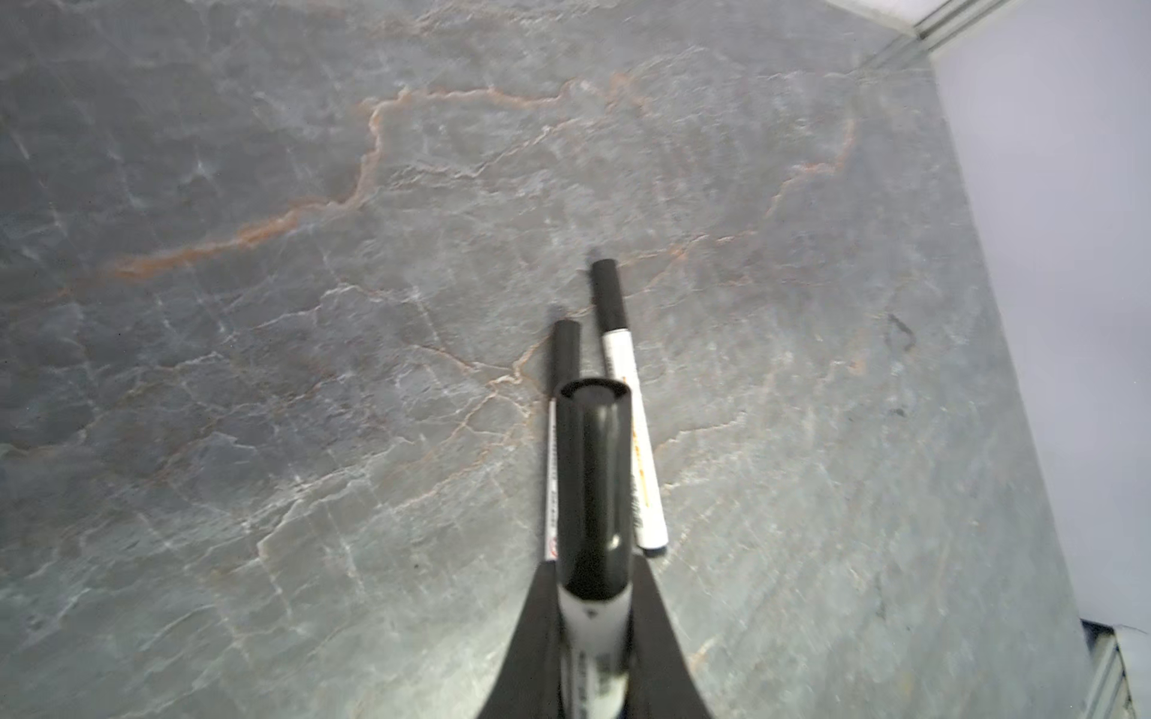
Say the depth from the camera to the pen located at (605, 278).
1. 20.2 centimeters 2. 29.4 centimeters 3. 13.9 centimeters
1.
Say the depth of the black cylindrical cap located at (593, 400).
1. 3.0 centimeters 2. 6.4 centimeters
2.
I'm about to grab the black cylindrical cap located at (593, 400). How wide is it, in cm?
1.2 centimeters
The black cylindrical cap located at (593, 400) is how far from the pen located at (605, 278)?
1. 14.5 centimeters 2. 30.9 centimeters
1.
